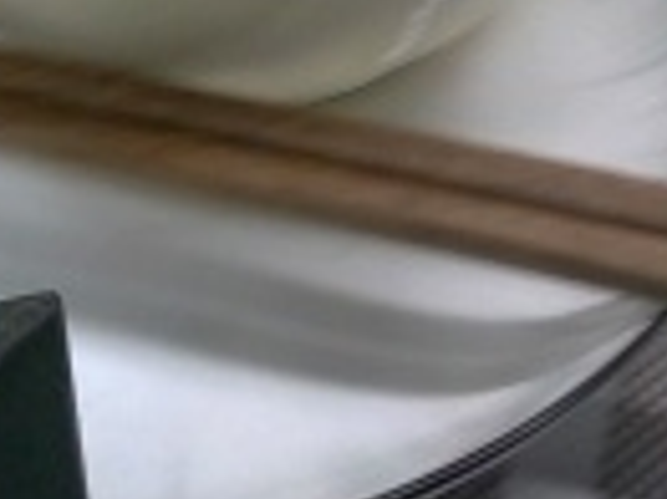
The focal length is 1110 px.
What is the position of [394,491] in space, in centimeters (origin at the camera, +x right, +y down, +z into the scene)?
(0.6, 2.4, 11.2)

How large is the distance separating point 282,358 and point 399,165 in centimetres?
3.6

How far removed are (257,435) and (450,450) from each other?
0.032m

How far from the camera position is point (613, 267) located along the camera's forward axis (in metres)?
0.117

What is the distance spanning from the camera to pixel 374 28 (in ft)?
0.464

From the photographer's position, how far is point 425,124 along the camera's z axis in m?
0.172

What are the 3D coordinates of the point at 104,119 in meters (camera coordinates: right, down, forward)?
(-0.027, -0.016, 0.140)

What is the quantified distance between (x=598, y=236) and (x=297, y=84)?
0.047m

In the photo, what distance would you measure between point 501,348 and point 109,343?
0.052 metres

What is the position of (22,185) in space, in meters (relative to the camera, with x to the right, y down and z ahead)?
(-0.045, -0.009, 0.174)

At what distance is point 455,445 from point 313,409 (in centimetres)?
2.8

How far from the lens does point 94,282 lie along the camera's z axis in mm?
161

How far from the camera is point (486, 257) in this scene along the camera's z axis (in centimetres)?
12.3

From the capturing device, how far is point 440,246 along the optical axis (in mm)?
125

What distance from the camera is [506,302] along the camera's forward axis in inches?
5.87

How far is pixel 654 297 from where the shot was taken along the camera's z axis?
0.117 meters

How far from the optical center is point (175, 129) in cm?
13.7

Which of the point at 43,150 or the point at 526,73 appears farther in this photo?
the point at 526,73

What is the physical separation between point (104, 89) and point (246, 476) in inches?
1.96
